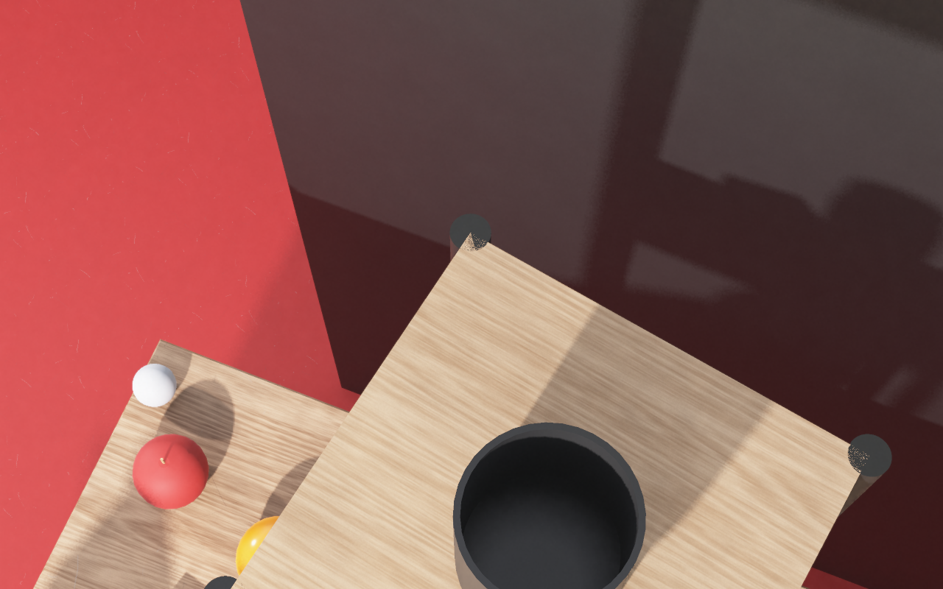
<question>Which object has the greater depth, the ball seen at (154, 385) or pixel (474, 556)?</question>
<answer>From the camera's viewpoint, the farther of the ball seen at (154, 385) and pixel (474, 556) is the ball seen at (154, 385).</answer>
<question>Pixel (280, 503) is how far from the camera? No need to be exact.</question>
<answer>From where the picture was taken, pixel (280, 503) is about 1.3 m away.</answer>
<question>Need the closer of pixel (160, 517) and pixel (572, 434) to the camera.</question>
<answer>In this photo, of pixel (160, 517) and pixel (572, 434), the one closer to the camera is pixel (572, 434).</answer>
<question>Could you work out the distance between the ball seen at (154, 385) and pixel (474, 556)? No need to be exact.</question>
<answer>As the crow flies, the ball seen at (154, 385) to pixel (474, 556) is 0.7 m.</answer>
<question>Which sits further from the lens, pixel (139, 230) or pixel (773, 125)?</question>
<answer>Comparing pixel (773, 125) with pixel (139, 230), the object at greater depth is pixel (139, 230).</answer>
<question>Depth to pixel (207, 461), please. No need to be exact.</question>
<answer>Pixel (207, 461) sits 1.3 m from the camera.</answer>
